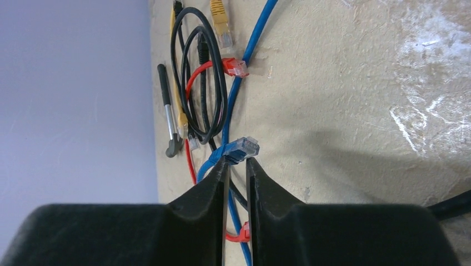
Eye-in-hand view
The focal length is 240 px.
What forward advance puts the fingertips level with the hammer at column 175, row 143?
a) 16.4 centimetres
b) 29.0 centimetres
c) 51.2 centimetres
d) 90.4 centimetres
a
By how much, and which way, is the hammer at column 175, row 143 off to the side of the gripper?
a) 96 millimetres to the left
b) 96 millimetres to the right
a
